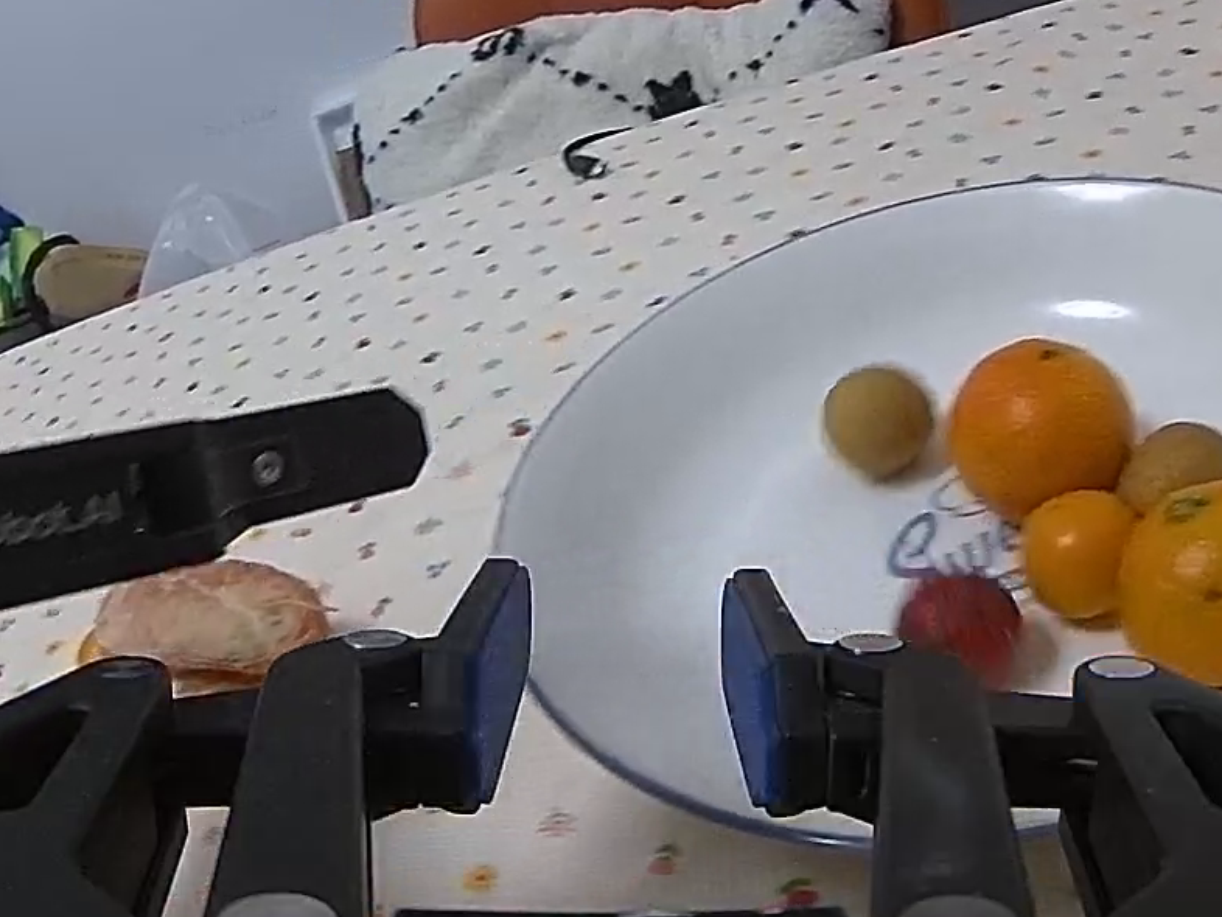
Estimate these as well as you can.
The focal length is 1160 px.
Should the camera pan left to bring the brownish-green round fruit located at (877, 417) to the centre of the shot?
No
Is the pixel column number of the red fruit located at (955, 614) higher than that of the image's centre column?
Yes
